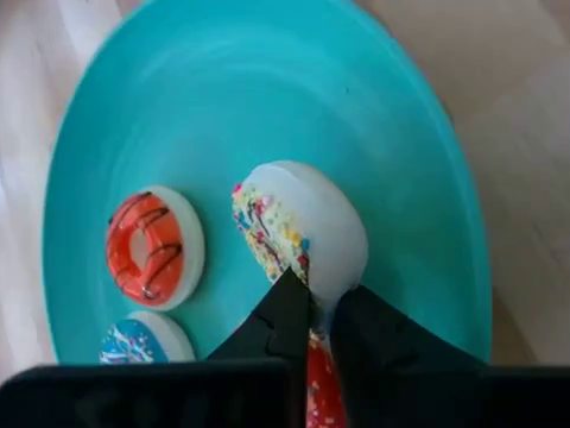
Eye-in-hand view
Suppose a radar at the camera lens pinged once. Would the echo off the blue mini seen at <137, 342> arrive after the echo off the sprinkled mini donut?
yes

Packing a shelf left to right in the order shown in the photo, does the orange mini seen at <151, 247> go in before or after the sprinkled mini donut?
before

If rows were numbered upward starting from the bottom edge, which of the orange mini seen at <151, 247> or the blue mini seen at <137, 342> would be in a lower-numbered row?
the blue mini

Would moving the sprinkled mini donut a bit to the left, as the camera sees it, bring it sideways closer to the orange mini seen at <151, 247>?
yes

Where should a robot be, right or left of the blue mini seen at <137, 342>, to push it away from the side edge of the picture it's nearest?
left

